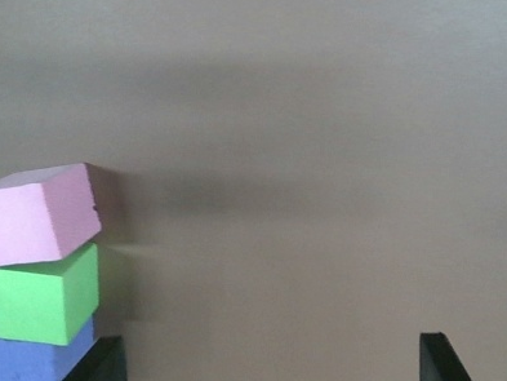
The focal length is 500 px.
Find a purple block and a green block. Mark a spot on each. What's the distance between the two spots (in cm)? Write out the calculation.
Purple block: pixel (25, 370), depth ≈ 39.3 cm
Green block: pixel (41, 304), depth ≈ 37.6 cm
Gap in the image plane ≈ 6.2 cm
Depth gap = 39.3 − 37.6 = 1.7 cm
Total distance = √(gap in the image plane² + depth gap²) = √(6.2² + 1.7²) = 6.4 cm
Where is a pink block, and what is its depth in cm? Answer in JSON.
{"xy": [36, 215], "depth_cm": 35.8}
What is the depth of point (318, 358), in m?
0.434
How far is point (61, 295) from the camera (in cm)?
37.3
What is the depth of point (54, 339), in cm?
38.3
